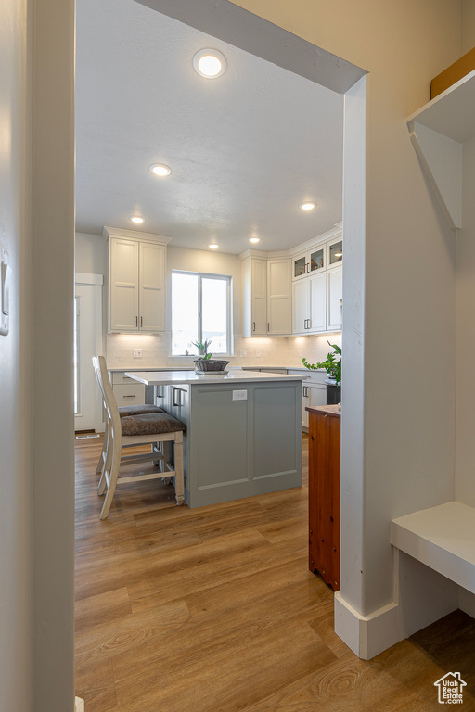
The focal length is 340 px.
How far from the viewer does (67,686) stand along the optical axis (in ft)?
2.57

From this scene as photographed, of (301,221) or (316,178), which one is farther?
(301,221)

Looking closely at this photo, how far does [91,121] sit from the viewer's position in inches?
93.7

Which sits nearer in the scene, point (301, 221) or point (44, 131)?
point (44, 131)

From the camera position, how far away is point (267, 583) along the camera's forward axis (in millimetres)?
1592

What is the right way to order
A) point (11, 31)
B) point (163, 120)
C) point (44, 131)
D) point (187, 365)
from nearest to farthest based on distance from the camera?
point (11, 31)
point (44, 131)
point (163, 120)
point (187, 365)

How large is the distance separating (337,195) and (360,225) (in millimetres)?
2688

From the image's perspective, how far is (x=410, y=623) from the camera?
128 centimetres

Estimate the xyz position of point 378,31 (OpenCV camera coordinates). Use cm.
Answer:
(50, -115, 119)

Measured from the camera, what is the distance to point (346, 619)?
124 centimetres

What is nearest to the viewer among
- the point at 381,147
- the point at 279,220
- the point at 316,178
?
the point at 381,147

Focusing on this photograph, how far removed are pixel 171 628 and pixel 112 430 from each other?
1.27 metres

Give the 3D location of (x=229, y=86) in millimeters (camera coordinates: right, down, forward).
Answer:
(-48, -1645, 2064)

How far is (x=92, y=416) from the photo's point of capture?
181 inches

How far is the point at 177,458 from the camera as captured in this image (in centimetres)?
243

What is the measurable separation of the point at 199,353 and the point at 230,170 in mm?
2790

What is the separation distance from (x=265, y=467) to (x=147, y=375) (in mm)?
1223

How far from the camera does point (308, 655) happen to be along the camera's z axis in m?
1.20

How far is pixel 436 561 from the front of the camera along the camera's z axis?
1.08 metres

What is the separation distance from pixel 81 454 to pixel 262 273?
364 centimetres

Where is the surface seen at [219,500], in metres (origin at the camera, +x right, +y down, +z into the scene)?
(-0.13, 1.05, 2.46)

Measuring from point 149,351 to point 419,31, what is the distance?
4363 millimetres

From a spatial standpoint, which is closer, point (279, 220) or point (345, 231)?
point (345, 231)
